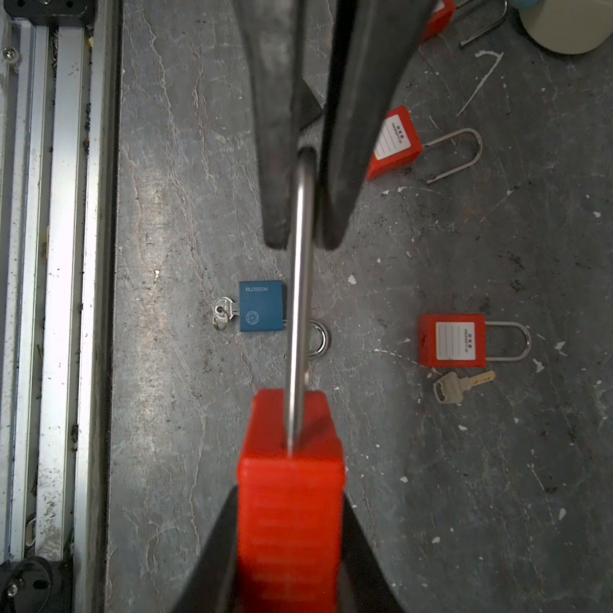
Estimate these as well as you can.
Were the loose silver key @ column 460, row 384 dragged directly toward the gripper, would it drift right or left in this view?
Left
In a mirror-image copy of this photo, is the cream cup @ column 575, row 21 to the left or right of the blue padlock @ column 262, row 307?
Left
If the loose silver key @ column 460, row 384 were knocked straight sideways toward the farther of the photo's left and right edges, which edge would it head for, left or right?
Left
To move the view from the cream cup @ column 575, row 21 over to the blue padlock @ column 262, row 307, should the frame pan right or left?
Left
